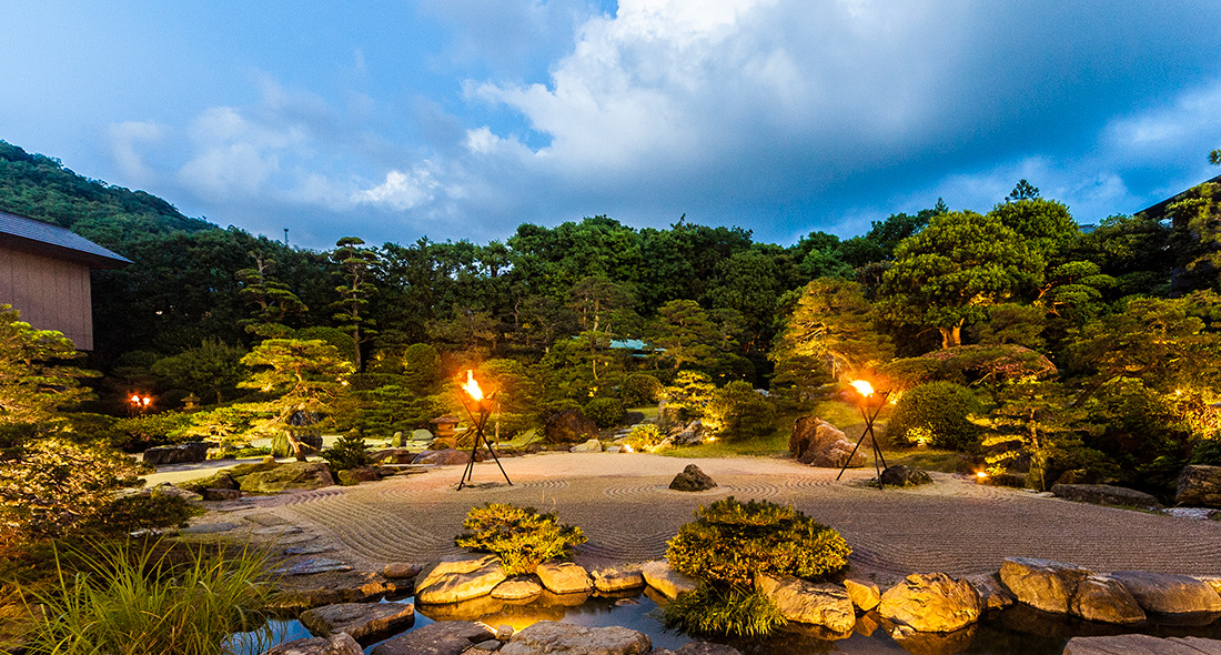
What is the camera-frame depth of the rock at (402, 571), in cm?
460.2
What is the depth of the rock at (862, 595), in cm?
395.5
